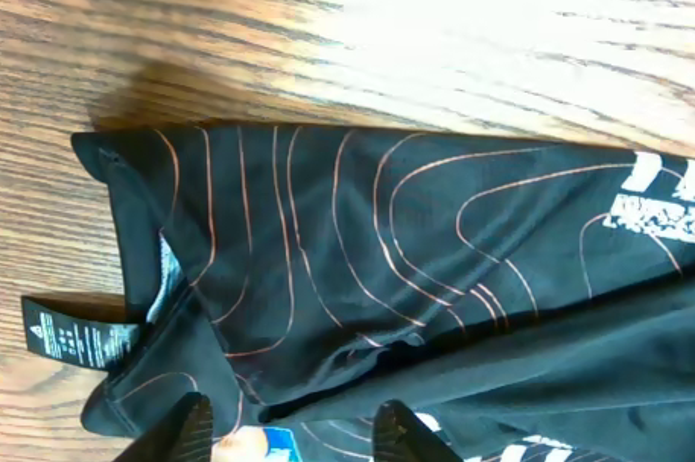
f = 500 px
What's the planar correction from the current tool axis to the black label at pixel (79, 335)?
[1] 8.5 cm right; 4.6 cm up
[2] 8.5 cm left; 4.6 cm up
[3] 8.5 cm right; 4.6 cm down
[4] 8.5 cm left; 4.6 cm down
4

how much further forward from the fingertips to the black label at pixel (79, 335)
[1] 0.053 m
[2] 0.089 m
2

